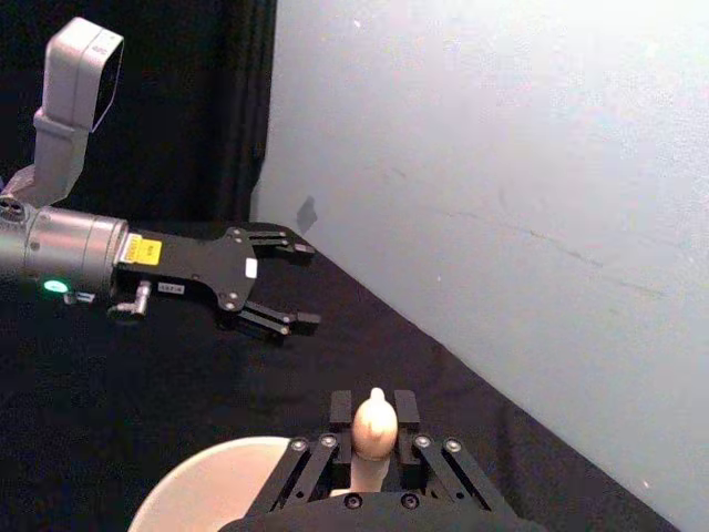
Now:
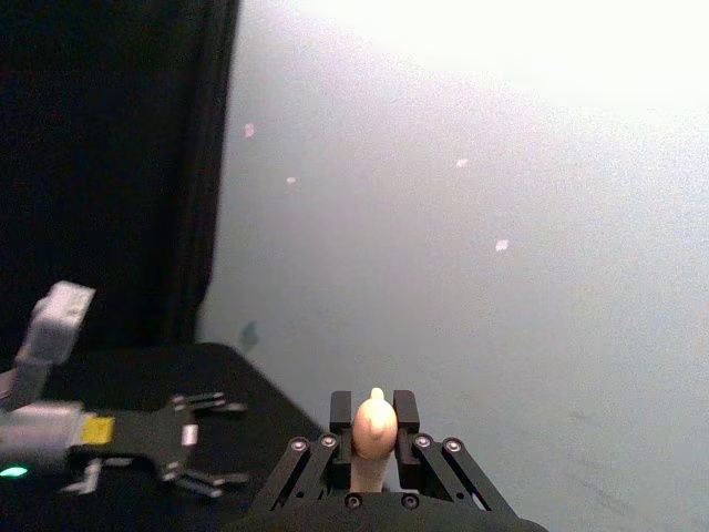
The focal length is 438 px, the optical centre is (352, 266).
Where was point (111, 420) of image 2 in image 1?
[161, 243]
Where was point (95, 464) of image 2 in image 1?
[145, 287]
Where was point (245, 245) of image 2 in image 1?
[303, 113]
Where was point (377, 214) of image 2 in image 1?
[469, 45]
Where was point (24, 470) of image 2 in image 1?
[65, 287]
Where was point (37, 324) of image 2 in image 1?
[50, 53]
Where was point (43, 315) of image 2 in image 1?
[58, 42]
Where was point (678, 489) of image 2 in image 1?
out of view
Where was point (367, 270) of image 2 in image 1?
[452, 119]
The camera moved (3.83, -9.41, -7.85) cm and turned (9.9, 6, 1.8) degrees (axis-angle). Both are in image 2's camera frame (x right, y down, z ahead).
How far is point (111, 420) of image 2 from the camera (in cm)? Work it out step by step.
Same point in image 1: (161, 243)
Lens distortion: small
Without the rotation = (161, 243) rotated by (-9.9, -6, -1.8) degrees = (102, 327)
Parallax in y = 327 - 420 = -93 px
Pixels from centre = 327 - 266 = 61 px
Depth = (focal length × move down - pixels from centre × move ahead) / parallax = (438 × (-9.41) - 61 × (-7.85)) / (-93) = (-4121.58 - (-478.85)) / (-93) = -3642.73 / (-93) = 39.2 cm
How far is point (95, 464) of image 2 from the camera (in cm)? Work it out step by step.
Same point in image 1: (145, 287)
Lens distortion: small
Without the rotation = (145, 287) rotated by (-9.9, -6, -1.8) degrees = (81, 376)
Parallax in y = 376 - 464 = -88 px
Pixels from centre = 376 - 266 = 110 px
Depth = (focal length × move down - pixels from centre × move ahead) / parallax = (438 × (-9.41) - 110 × (-7.85)) / (-88) = (-4121.58 - (-863.5)) / (-88) = -3258.08 / (-88) = 37.0 cm
